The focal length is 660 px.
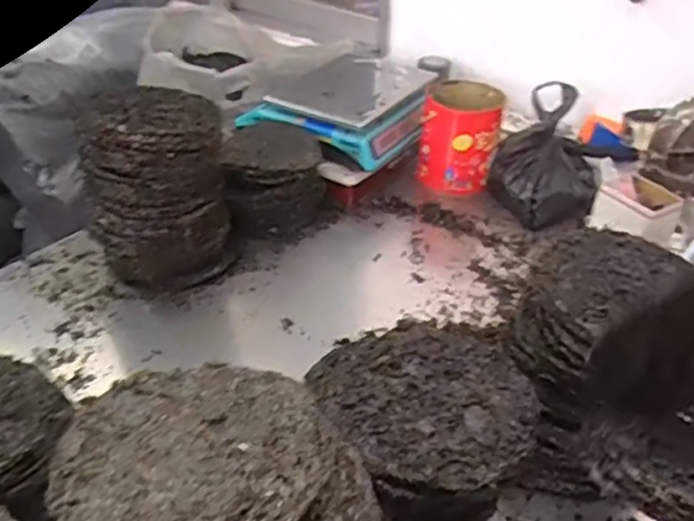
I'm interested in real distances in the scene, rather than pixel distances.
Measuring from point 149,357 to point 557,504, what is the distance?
58.4 cm

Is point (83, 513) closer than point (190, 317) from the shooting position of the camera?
Yes

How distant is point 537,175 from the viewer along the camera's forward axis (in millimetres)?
1276

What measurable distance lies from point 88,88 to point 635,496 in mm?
1719

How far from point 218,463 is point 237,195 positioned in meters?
0.73

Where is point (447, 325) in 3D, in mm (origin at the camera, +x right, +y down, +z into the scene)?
(160, 103, 1048)

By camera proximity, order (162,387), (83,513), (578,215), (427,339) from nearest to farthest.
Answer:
(83,513) < (162,387) < (427,339) < (578,215)

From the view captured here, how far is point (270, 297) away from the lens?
1.08m

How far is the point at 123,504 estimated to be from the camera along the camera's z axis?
17.72 inches

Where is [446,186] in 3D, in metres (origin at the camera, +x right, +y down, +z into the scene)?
(0.208, -0.154, 1.385)

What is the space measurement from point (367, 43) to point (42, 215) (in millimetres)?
1055

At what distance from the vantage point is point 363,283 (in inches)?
44.67

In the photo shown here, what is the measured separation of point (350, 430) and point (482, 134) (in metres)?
0.86

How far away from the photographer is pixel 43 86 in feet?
5.66

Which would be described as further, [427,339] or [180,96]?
[180,96]

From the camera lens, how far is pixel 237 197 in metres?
1.16

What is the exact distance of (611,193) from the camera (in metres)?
1.15

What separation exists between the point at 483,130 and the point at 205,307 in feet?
2.15

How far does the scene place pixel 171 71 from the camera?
145.6cm

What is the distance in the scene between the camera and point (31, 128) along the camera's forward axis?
1712 millimetres

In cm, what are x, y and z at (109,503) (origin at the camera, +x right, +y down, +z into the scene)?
(-16.2, 16.5, 45.0)

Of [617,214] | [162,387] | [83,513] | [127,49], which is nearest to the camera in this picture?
[83,513]

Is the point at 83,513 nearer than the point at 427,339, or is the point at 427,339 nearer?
the point at 83,513
